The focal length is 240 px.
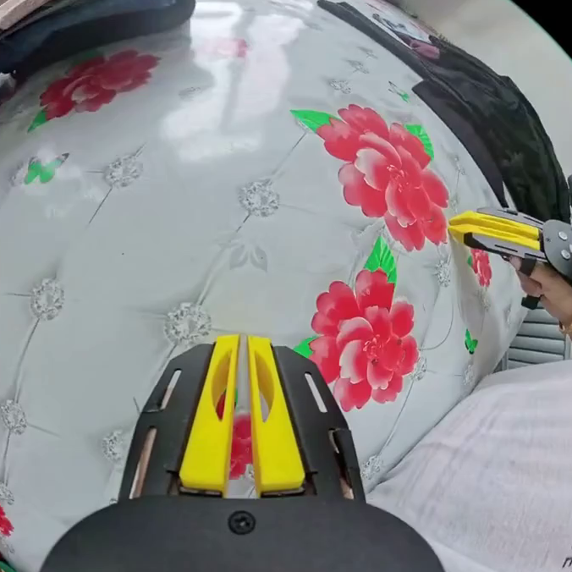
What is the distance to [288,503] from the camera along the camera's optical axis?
41 millimetres

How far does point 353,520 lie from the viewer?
3.8 centimetres

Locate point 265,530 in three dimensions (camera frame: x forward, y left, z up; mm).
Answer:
(34, 2, -53)

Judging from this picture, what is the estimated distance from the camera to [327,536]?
3.4 centimetres

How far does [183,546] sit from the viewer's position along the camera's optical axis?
0.087 ft

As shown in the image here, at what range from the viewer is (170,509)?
34 millimetres

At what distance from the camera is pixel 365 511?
0.132ft

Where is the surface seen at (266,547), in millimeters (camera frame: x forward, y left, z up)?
(30, 1, -55)

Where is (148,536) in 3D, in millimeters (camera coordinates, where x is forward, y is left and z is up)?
(26, 28, -54)

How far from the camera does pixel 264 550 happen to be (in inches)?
1.16

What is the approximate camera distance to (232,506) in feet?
0.125

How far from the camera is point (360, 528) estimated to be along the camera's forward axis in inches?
1.41
